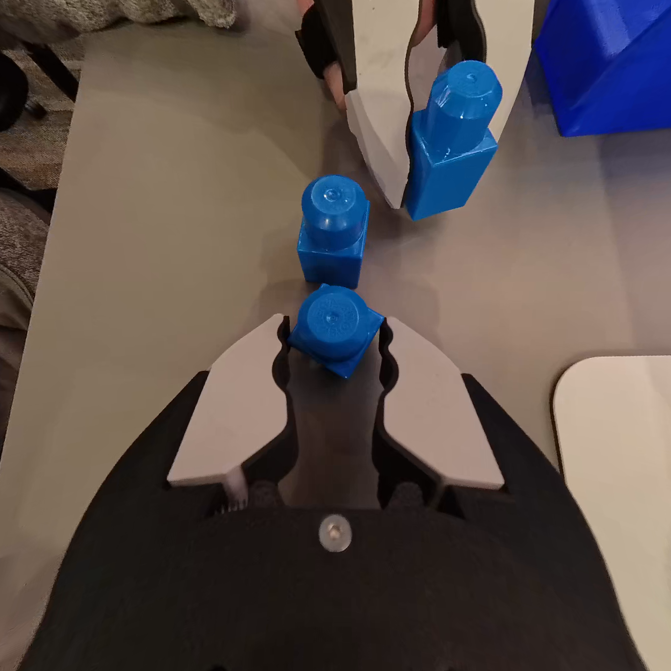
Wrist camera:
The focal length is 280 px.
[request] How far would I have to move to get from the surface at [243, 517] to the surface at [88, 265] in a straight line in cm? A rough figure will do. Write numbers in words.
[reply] Nineteen centimetres.
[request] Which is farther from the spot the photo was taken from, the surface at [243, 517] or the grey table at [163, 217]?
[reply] The grey table at [163, 217].
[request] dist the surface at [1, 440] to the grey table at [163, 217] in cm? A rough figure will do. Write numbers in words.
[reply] Twenty centimetres.
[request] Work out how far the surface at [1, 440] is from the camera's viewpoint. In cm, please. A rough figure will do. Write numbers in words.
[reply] Twenty centimetres.
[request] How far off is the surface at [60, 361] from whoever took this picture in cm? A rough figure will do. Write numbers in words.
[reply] Sixteen centimetres.
